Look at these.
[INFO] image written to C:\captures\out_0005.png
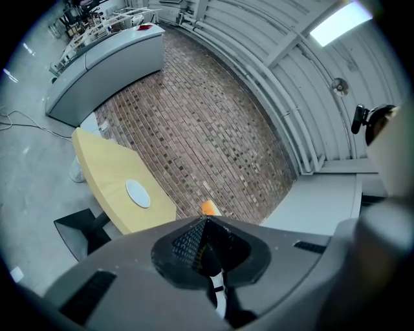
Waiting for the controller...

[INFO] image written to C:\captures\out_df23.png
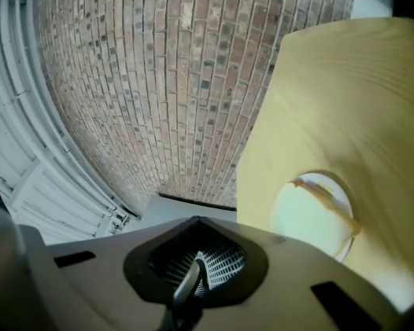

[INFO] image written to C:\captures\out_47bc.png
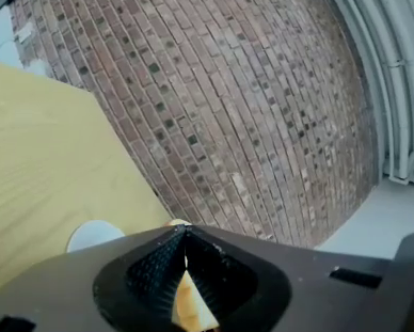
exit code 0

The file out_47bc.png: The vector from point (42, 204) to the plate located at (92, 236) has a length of 7.9 centimetres.
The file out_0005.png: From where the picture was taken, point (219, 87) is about 121.6 centimetres away.
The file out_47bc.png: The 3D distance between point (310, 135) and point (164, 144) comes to 88.1 centimetres.
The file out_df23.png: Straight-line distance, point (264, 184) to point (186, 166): 81.7 centimetres.
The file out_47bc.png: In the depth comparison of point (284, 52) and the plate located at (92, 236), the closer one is the plate located at (92, 236).
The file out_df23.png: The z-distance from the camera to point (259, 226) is 29.3 centimetres.
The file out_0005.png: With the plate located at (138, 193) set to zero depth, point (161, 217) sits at 6.5 centimetres.
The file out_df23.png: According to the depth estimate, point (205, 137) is 79.8 centimetres from the camera.
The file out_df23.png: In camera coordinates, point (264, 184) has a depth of 32.3 centimetres.
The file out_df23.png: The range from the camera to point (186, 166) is 105.9 centimetres.
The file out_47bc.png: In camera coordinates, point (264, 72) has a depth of 76.3 centimetres.
